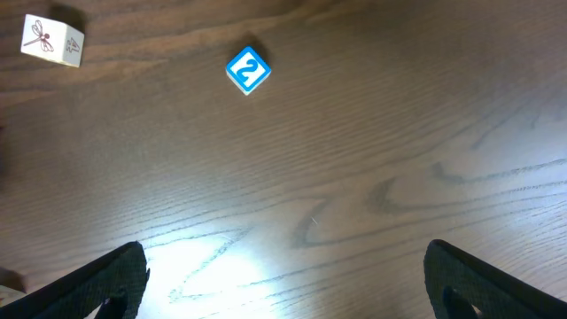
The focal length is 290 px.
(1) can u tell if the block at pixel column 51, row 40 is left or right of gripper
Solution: left
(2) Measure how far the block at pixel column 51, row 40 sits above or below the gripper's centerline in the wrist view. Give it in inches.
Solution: 2.5 up
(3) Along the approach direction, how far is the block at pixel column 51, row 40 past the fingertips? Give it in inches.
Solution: 6.9
